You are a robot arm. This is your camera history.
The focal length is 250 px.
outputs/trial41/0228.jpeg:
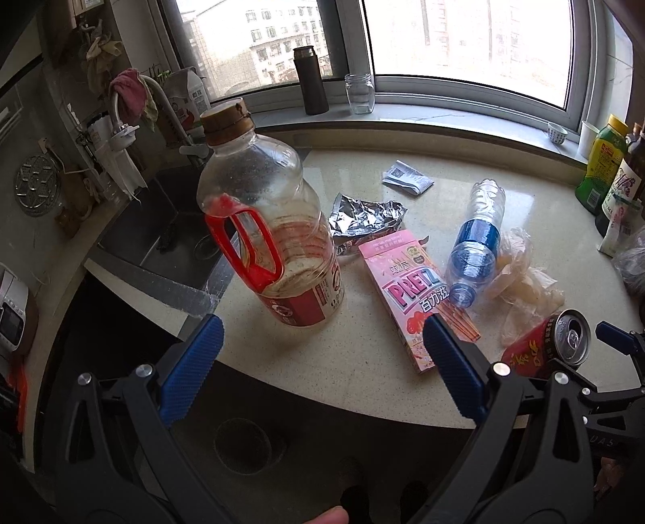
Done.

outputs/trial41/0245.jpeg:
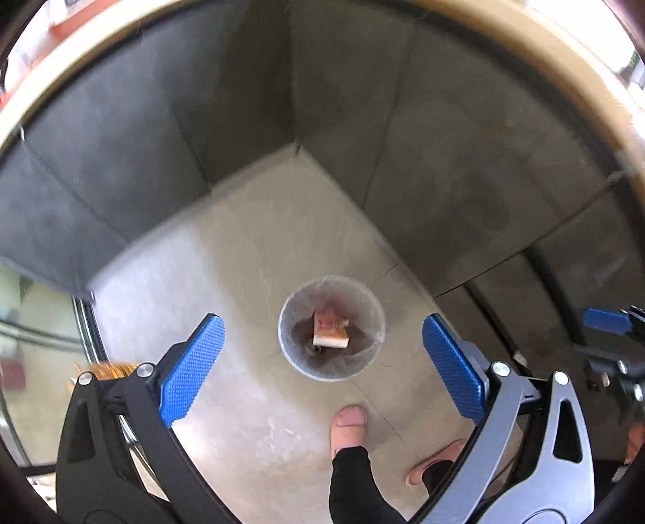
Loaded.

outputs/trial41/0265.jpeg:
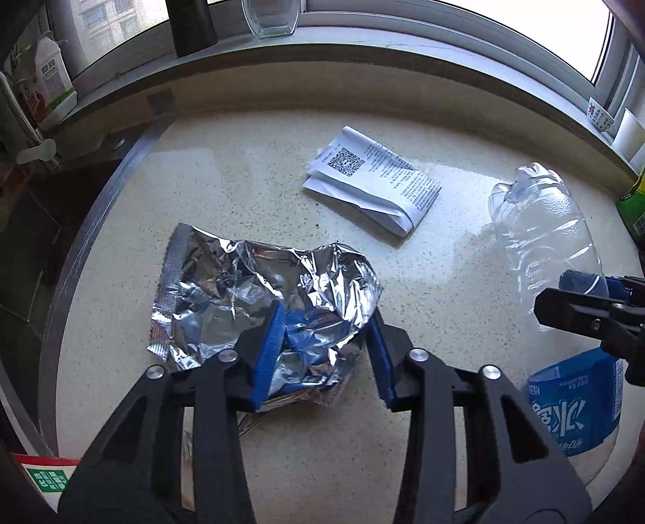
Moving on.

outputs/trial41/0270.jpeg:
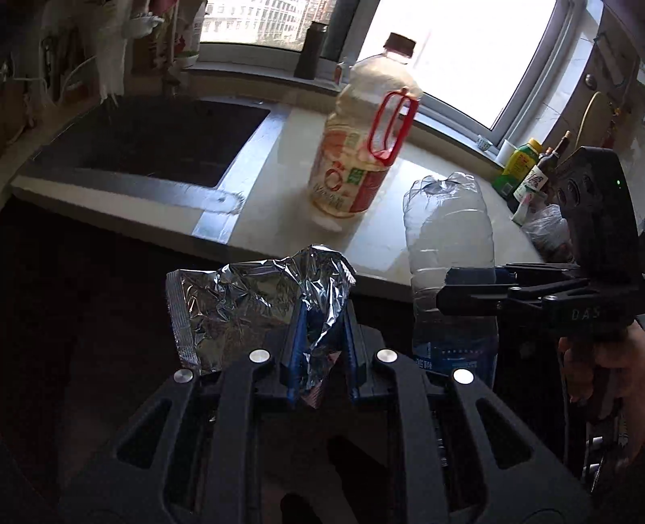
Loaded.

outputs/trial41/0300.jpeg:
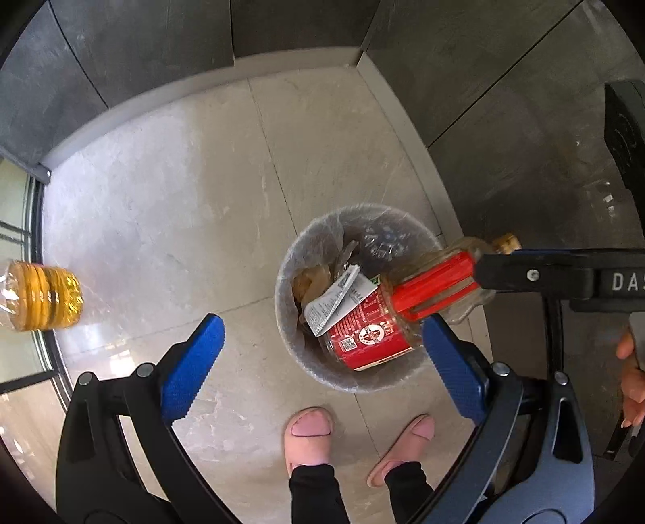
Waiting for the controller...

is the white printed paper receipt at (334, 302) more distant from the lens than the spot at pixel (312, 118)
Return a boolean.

false

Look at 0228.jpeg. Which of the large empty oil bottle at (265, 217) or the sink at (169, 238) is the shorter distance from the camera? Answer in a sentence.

Out of the large empty oil bottle at (265, 217) and the sink at (169, 238), closest to the camera is the large empty oil bottle.

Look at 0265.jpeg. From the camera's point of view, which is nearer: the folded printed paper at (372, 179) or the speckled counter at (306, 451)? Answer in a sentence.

For the folded printed paper at (372, 179) versus the speckled counter at (306, 451), closer to the camera is the speckled counter.

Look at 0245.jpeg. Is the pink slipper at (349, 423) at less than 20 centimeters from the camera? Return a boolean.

false

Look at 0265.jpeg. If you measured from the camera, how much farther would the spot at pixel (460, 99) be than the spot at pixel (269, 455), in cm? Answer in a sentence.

Taking the spot at pixel (269, 455) as the reference, the spot at pixel (460, 99) is farther away by 10 centimeters.

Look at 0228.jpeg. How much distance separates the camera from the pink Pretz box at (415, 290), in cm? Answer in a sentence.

From the lens, the pink Pretz box at (415, 290) is about 28 centimeters away.

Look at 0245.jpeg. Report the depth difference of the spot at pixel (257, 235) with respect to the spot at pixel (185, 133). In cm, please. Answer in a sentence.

Depth-wise, the spot at pixel (257, 235) exceeds the spot at pixel (185, 133) by 23 centimeters.

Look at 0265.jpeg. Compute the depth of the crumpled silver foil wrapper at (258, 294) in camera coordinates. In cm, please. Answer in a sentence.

The image puts the crumpled silver foil wrapper at (258, 294) at a depth of 12 centimeters.

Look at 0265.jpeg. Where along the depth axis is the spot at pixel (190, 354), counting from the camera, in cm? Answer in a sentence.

The spot at pixel (190, 354) has a depth from the camera of 10 centimeters.

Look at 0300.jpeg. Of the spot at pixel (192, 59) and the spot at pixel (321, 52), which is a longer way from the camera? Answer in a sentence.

Of the two, the spot at pixel (192, 59) and the spot at pixel (321, 52), the farther is the spot at pixel (321, 52).

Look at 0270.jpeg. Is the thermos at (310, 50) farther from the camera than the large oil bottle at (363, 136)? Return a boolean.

true

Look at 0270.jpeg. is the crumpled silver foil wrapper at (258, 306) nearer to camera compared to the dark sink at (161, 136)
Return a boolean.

true

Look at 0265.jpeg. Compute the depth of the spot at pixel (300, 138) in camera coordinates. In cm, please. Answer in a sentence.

The spot at pixel (300, 138) has a depth from the camera of 21 centimeters.

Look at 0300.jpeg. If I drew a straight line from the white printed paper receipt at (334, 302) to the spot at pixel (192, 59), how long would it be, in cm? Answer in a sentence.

As the crow flies, the white printed paper receipt at (334, 302) to the spot at pixel (192, 59) is 56 centimeters.

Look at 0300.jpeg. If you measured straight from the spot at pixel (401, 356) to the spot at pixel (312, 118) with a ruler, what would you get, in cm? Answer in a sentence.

The distance from the spot at pixel (401, 356) to the spot at pixel (312, 118) is 47 centimeters.

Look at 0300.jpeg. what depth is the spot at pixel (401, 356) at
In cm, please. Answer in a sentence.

The distance between the lens and the spot at pixel (401, 356) is 29 centimeters.

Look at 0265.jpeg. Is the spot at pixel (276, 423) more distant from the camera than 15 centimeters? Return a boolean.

false

